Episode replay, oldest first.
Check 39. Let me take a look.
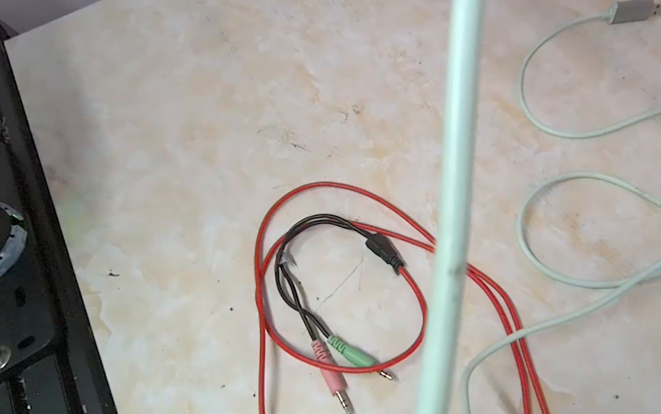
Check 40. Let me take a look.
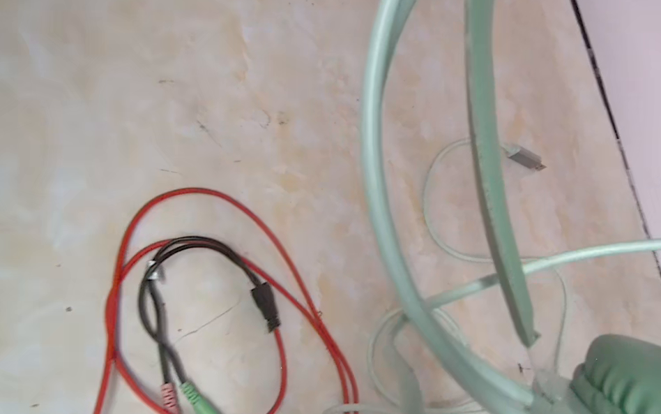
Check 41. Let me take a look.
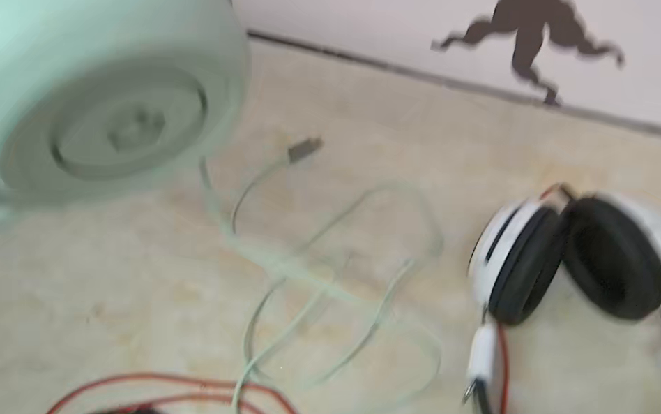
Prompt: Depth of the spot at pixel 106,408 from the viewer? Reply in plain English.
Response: Seen from the camera, the spot at pixel 106,408 lies at a depth of 39.7 cm.

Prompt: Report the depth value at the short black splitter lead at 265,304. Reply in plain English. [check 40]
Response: The short black splitter lead at 265,304 has a depth from the camera of 32.1 cm.

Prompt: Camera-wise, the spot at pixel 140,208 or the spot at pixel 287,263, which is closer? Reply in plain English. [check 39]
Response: Of the spot at pixel 140,208 and the spot at pixel 287,263, the shallower in depth is the spot at pixel 287,263.

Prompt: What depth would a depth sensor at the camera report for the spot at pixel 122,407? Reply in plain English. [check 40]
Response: The spot at pixel 122,407 has a depth from the camera of 28.0 cm.

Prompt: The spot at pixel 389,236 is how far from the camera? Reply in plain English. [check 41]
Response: Seen from the camera, the spot at pixel 389,236 lies at a depth of 47.5 cm.

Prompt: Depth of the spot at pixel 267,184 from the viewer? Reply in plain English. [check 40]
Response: The camera is separated from the spot at pixel 267,184 by 35.6 cm.

